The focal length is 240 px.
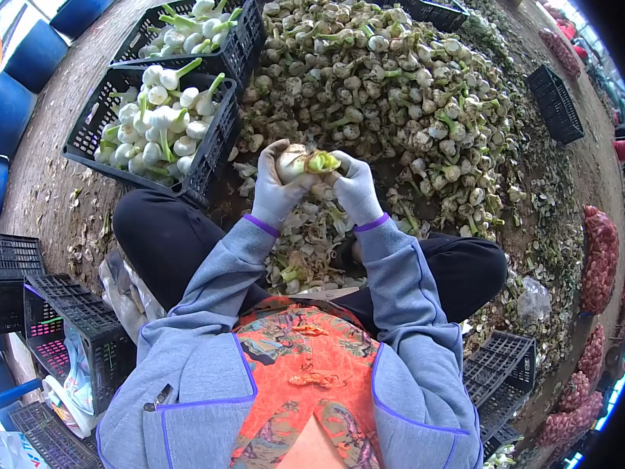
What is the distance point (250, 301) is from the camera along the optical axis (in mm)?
462

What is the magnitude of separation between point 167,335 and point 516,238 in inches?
50.79

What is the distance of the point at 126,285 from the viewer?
0.601 m

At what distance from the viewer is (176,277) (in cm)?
34.9

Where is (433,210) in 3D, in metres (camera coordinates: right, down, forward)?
(0.452, -0.086, 0.814)

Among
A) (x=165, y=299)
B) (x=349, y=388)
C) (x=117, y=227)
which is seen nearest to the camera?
(x=349, y=388)

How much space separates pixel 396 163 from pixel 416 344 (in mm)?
699

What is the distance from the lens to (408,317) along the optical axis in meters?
0.349

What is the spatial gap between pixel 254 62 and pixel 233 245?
2.336 feet

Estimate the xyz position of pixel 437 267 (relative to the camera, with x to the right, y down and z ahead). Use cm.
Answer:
(24.5, 6.3, 41.9)

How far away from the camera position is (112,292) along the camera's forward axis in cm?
56.9

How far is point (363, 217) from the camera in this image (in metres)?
0.353

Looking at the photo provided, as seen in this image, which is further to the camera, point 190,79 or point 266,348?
point 190,79

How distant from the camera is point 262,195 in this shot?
0.357m

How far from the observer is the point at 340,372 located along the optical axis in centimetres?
22.8

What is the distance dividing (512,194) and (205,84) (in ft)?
4.026

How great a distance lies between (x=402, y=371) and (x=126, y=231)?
450 mm

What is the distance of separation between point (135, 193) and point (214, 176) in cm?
35.4

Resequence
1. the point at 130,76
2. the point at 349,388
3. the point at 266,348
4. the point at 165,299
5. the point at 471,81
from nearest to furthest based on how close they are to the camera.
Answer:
the point at 349,388, the point at 266,348, the point at 165,299, the point at 130,76, the point at 471,81

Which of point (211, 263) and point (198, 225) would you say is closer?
point (211, 263)

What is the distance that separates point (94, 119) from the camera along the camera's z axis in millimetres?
468

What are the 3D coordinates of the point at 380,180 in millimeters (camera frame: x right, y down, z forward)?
(246, -190, 821)

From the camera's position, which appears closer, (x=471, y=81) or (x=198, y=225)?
(x=198, y=225)
